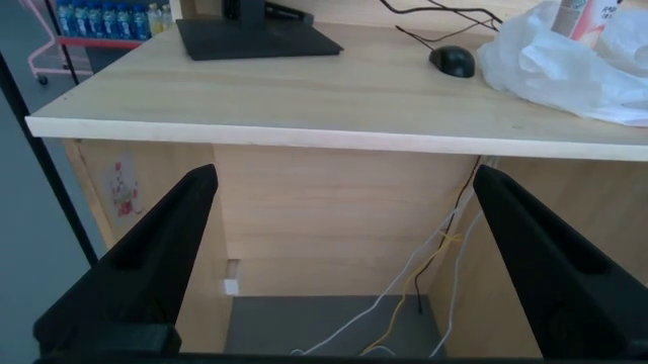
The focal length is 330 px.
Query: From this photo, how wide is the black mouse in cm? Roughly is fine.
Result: About 7 cm, judging by the image.
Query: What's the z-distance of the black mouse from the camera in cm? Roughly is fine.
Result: Looks like 49 cm.
